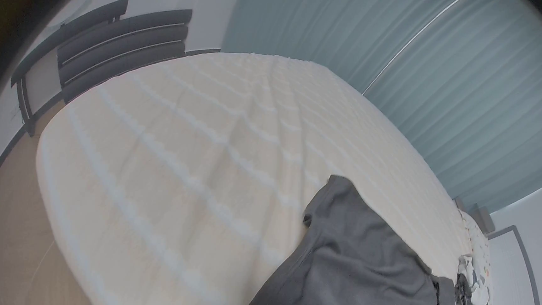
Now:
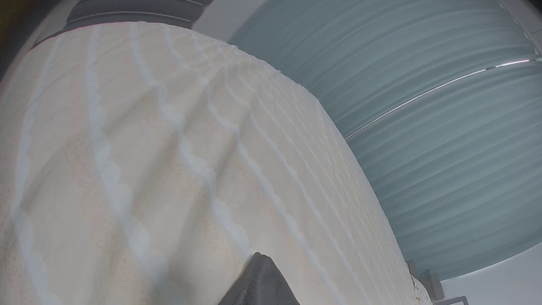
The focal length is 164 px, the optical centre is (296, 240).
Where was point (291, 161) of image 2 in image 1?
[329, 120]
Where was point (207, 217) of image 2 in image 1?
[306, 146]
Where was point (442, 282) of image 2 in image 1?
[491, 215]
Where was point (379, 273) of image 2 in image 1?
[414, 190]
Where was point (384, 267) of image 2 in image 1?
[419, 188]
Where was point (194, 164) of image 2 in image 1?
[291, 127]
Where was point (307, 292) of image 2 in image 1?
[359, 181]
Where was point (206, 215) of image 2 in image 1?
[305, 145]
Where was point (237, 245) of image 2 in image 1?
[321, 157]
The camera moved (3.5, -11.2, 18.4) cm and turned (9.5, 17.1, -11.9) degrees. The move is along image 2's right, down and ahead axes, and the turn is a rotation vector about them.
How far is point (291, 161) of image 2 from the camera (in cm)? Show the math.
Match in image 1: (329, 120)
Lens distortion: too large to triangulate
Depth ≈ 27.1 cm
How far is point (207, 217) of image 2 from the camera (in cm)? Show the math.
Match in image 1: (306, 146)
Lens distortion: too large to triangulate
Depth ≈ 12.6 cm
